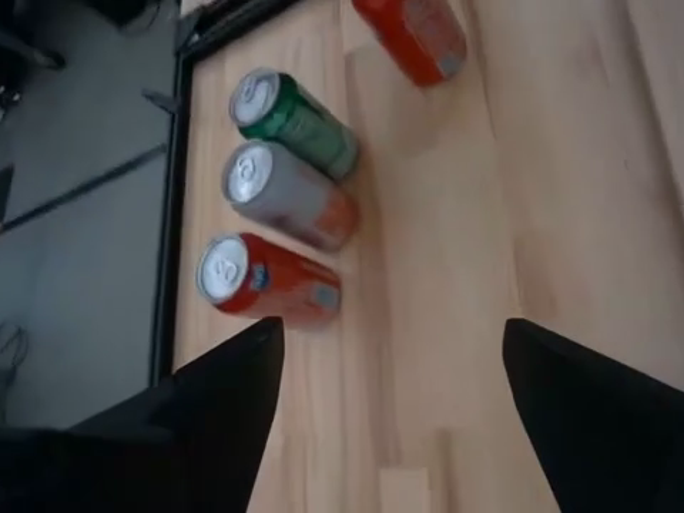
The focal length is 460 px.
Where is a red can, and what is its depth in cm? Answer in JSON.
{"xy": [260, 280], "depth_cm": 33.6}
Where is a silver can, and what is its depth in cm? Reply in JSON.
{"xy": [282, 194], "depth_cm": 35.5}
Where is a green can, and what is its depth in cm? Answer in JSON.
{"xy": [278, 114], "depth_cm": 36.6}
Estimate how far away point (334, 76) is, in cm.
51.1
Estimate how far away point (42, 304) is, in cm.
237.2
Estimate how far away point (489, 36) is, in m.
0.42
